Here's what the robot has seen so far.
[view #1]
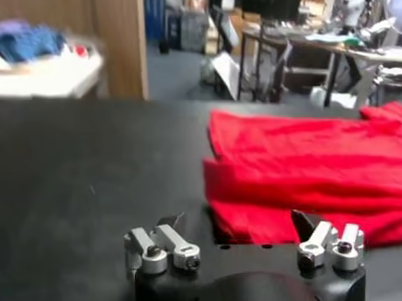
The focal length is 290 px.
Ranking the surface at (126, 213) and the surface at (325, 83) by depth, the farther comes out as the surface at (325, 83).
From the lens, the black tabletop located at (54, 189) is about 11.7 inches away.
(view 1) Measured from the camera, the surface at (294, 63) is 151.2 inches away.
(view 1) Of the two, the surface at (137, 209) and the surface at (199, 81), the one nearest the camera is the surface at (137, 209).
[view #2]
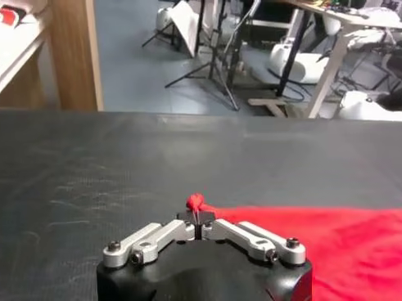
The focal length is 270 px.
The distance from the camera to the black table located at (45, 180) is 9.9 inches.
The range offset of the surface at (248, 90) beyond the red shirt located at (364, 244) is 84.7 inches.
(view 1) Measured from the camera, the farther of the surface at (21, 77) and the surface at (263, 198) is the surface at (21, 77).
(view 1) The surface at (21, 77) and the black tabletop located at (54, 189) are 18.8 inches apart.
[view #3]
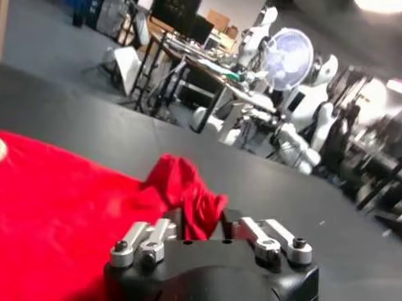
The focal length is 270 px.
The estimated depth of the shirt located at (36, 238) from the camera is 9.0 inches.
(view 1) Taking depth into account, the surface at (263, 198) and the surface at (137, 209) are 4.7 inches apart.
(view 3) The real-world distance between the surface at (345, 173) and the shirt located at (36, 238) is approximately 128.2 inches.
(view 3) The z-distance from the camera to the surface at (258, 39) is 107.1 inches.
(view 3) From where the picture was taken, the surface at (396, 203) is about 115.6 inches away.
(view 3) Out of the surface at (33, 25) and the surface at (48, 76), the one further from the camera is the surface at (33, 25).
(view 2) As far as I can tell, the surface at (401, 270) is 10.1 inches from the camera.
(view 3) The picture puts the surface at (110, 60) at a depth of 138.9 inches.
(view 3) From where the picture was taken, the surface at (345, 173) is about 117.5 inches away.
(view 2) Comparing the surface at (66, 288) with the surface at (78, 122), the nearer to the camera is the surface at (66, 288).
